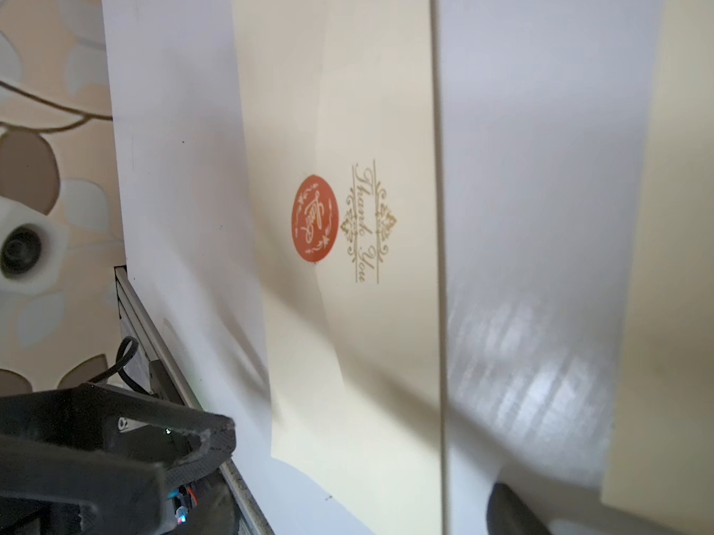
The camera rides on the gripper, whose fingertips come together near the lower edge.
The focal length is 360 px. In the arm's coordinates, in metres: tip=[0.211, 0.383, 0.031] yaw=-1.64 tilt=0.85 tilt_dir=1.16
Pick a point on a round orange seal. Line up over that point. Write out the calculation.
Round orange seal: pixel (313, 212)
Where the gripper would land: (423, 462)
Gap right in the picture ≈ -0.053 m
Gap up in the picture ≈ 0.073 m
Picture right, in the arm's axes = (cos(yaw), sin(yaw)) = (cos(-1.64), sin(-1.64)) = (-0.069, -0.998)
Picture up, in the arm's axes = (-sin(yaw), cos(yaw)) = (0.998, -0.069)
Move = gap right * picture right + gap up * picture up = -0.053 * (-0.069, -0.998) + 0.073 * (0.998, -0.069) = (0.077, 0.048) m
Target = tip + move = (0.211, 0.383) + (0.077, 0.048) = (0.288, 0.431) m
Length of the move = sqrt(0.077^2 + 0.048^2) = 0.091 m
Already lined up (within 0.02 m)? 0.091 >= 0.02, so no
